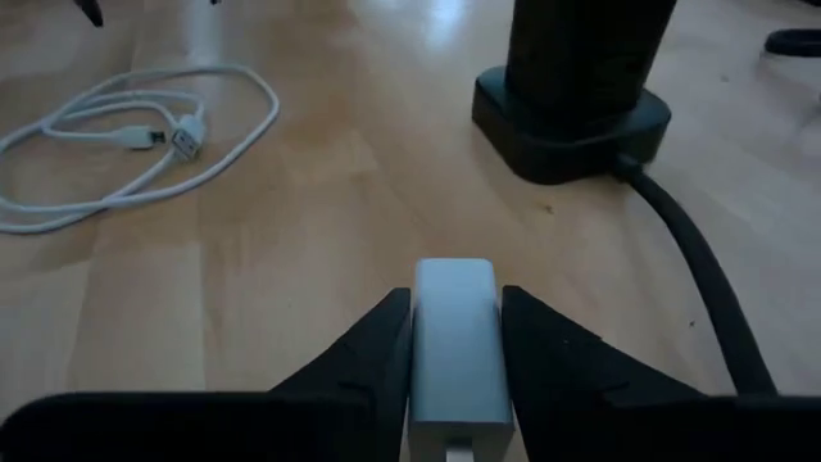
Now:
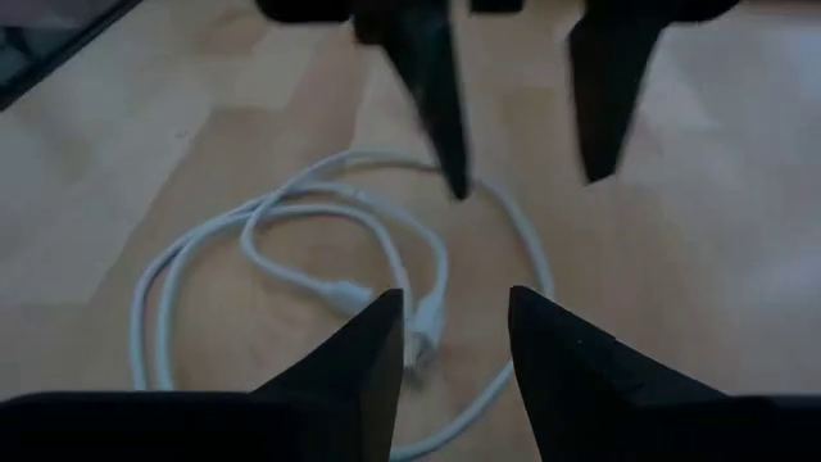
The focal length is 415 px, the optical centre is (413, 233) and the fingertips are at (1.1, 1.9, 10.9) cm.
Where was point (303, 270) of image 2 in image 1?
[95, 132]
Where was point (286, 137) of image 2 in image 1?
[74, 80]
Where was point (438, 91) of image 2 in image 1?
out of view
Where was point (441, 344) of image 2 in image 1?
[205, 141]
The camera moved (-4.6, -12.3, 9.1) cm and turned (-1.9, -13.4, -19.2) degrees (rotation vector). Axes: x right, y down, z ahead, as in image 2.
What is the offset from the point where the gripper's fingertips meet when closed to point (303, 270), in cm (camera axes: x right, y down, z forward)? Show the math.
Match in image 1: (95, 132)
Lens distortion: small
Without the rotation = (95, 132) rotated by (1.9, 13.4, 19.2) degrees = (268, 57)
Shift in y = 57 - 270 = -213 px
Pixels from centre = 57 - 233 = -176 px
Depth = (focal length * move down - pixels from centre * move ahead) / shift = (415 * (-12.3) - (-176) * 9.1) / (-213) = (-5104.5 - (-1601.6)) / (-213) = -3502.9 / (-213) = 16.4 cm
Right of the camera = (x - centre x) * depth / focal length = (303 - 413) * 16.4 / 415 = -4.3 cm
Down from the camera = (y - centre y) * depth / focal length = (270 - 233) * 16.4 / 415 = 1.5 cm
Offset = (right, down, depth) - fingertips = (-4.3, 1.5, 16.4) - (1.1, 1.9, 10.9) = (-5.4, -0.4, 5.5) cm
Between the fingers? no
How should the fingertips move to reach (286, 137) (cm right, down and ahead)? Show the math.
Match in image 1: (74, 80)
Lens distortion: small
Without the rotation = (74, 80) rotated by (1.9, 13.4, 19.2) degrees = (267, 8)
Shift in y = 8 - 137 = -129 px
Pixels from centre = 8 - 233 = -225 px
Depth = (focal length * move down - pixels from centre * move ahead) / shift = (415 * (-12.3) - (-225) * 9.1) / (-129) = (-5104.5 - (-2047.5)) / (-129) = -3057 / (-129) = 23.7 cm
Right of the camera = (x - centre x) * depth / focal length = (286 - 413) * 23.7 / 415 = -7.3 cm
Down from the camera = (y - centre y) * depth / focal length = (137 - 233) * 23.7 / 415 = -5.5 cm
Offset = (right, down, depth) - fingertips = (-7.3, -5.5, 23.7) - (1.1, 1.9, 10.9) = (-8.4, -7.4, 12.8) cm
Between the fingers? no
